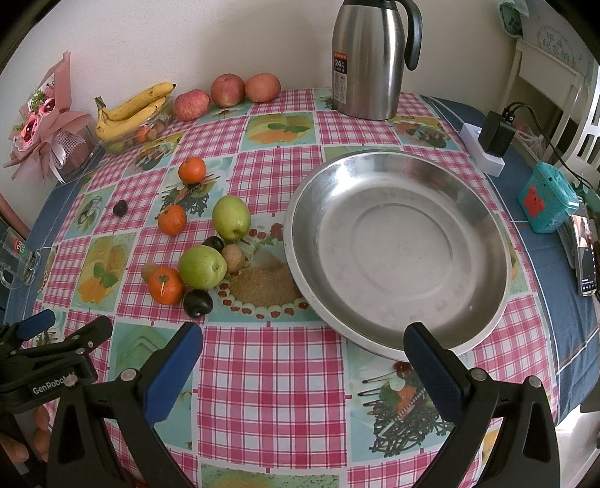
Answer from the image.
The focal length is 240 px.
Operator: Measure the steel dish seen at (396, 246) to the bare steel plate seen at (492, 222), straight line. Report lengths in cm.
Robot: 12.3 cm.
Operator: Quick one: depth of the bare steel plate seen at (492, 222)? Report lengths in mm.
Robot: 198 mm.
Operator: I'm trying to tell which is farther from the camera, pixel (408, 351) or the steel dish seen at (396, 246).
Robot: The steel dish seen at (396, 246).
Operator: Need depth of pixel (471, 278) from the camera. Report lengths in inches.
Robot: 7.7 in.
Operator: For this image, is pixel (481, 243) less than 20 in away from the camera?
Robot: Yes.
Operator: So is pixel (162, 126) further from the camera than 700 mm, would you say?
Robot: No.
